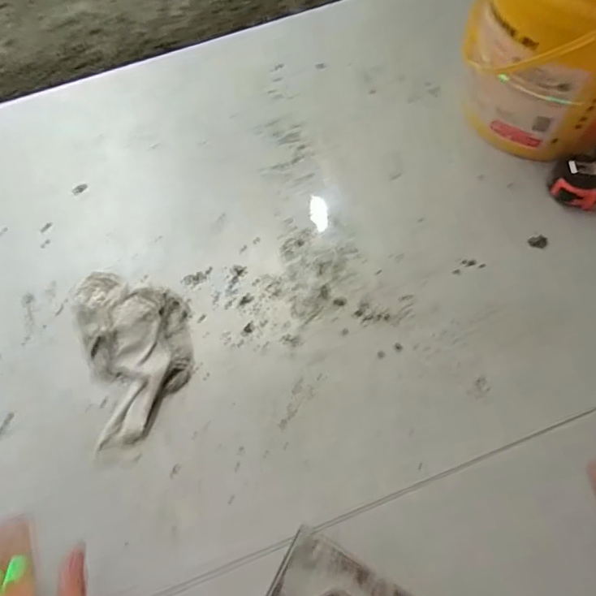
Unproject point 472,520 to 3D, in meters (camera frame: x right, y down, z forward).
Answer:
(0.182, 0.232, 0.493)

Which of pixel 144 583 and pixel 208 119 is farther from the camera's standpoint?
pixel 208 119

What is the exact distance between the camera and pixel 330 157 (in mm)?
677

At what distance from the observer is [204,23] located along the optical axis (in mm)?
834

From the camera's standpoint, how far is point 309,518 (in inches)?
19.51

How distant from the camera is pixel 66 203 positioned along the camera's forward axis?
66.6 cm

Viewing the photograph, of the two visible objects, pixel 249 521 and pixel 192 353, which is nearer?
pixel 249 521

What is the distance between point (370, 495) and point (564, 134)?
1.654 feet

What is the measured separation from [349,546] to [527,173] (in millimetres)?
501

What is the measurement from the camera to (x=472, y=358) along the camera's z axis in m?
0.55

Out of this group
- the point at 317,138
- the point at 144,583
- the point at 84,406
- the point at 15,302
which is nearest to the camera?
the point at 144,583

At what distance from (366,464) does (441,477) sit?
3.14 inches

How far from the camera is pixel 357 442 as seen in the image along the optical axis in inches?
20.68

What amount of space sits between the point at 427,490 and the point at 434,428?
0.213 ft

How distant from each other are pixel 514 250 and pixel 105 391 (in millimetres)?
523

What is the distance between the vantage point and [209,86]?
0.74 m

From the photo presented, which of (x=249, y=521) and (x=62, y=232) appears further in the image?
(x=62, y=232)

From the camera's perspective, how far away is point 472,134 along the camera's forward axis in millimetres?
650

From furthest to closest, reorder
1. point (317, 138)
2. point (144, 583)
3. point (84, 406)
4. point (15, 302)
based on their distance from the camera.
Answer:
point (317, 138) → point (15, 302) → point (84, 406) → point (144, 583)

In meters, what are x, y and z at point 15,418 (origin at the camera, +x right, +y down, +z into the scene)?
(-0.323, 0.138, 0.541)

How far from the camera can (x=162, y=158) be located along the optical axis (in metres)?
0.69

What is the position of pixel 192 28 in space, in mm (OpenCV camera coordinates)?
(-185, -475, 832)

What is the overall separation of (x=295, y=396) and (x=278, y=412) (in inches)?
1.02
